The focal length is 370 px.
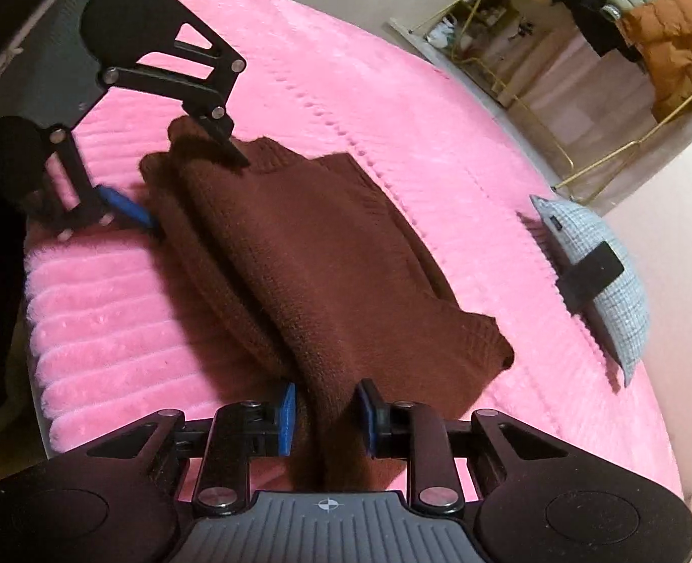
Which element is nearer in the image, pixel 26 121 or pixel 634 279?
pixel 26 121

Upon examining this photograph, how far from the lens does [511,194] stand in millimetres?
751

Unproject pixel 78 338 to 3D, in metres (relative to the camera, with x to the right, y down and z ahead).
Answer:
(-0.131, 0.027, 0.150)

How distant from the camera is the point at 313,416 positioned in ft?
0.432

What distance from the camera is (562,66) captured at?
1683 millimetres

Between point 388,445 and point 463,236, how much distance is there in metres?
0.404

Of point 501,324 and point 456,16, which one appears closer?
point 501,324

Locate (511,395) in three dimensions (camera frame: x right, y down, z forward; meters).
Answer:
(0.166, 0.111, 0.337)

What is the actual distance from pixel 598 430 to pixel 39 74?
26.81 inches

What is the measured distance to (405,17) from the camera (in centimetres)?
167.0

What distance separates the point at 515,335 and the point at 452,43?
210.3 cm

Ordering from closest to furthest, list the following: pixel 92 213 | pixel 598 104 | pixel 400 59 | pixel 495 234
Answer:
pixel 92 213, pixel 495 234, pixel 400 59, pixel 598 104

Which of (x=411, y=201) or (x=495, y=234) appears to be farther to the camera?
(x=495, y=234)

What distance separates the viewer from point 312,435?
12.9 centimetres

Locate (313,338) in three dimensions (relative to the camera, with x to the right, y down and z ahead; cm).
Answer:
(-1.2, 2.2, 14.3)

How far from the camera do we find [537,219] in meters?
0.790

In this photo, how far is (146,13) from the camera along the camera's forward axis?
0.350 ft

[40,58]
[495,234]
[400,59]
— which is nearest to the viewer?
[40,58]

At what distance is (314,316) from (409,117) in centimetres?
57.3

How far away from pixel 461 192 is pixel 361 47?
1.547 ft

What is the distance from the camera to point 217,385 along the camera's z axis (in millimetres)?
185

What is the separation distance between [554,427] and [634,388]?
58.6 cm

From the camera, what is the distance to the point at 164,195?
175mm
